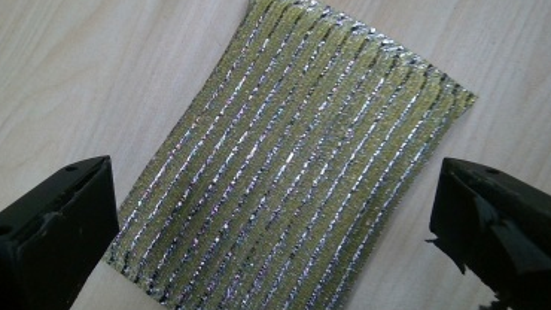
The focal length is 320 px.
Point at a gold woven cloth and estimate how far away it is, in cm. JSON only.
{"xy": [271, 185], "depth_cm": 12.5}
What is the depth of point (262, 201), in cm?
12.5
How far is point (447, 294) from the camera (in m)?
0.121
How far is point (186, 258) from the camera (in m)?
0.125
